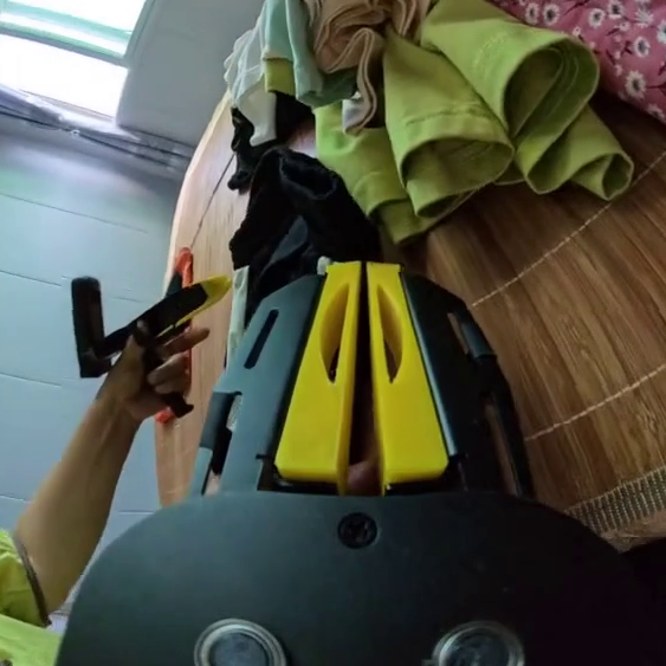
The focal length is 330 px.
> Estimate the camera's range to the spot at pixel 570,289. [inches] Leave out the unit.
4.7
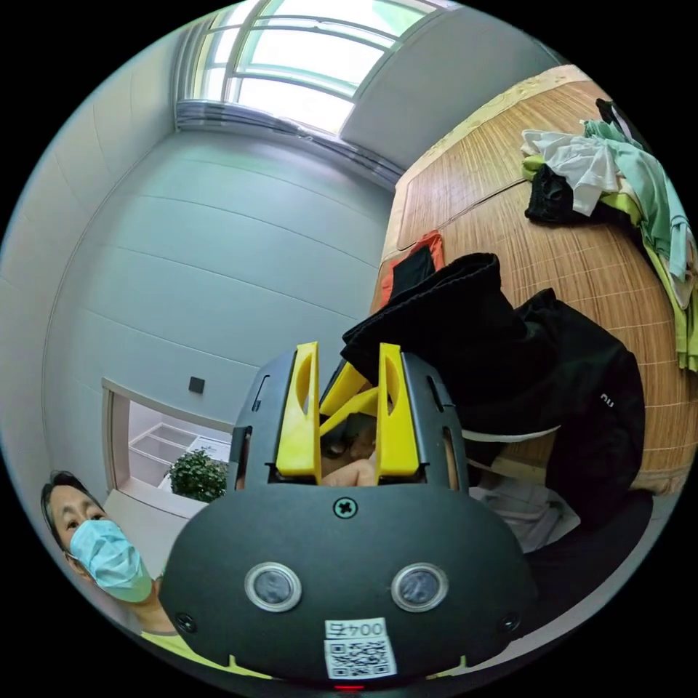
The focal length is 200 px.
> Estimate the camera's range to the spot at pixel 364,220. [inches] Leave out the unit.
71.7
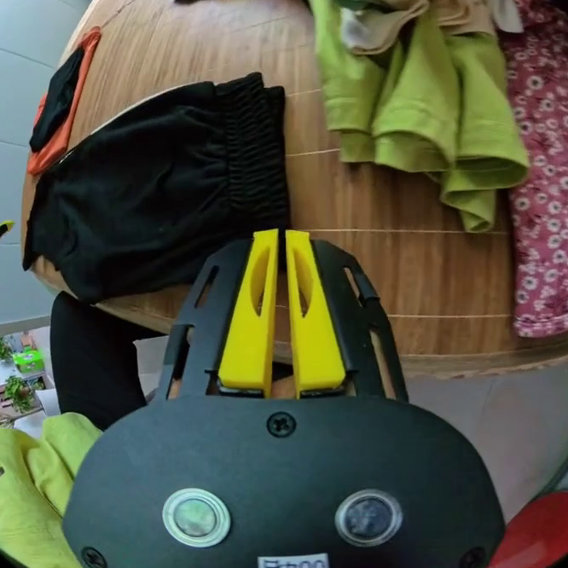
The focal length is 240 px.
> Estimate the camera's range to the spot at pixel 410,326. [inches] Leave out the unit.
7.3
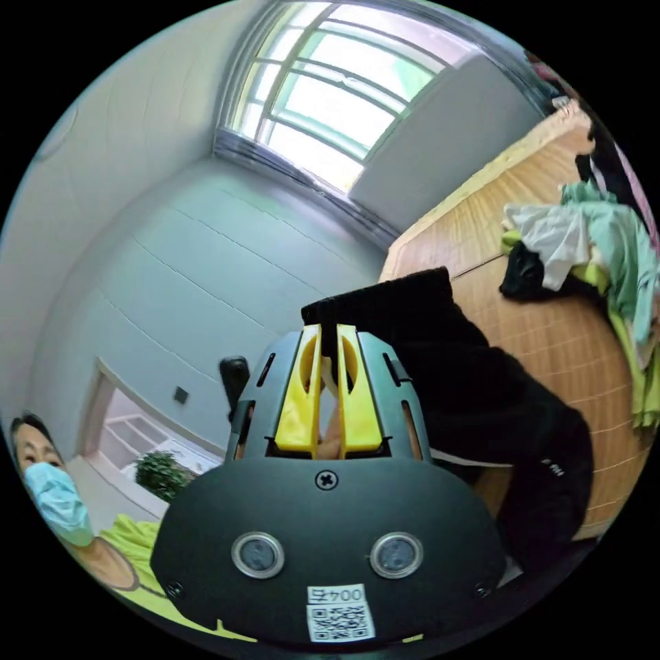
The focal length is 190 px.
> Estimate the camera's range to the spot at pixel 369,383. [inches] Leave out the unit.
3.2
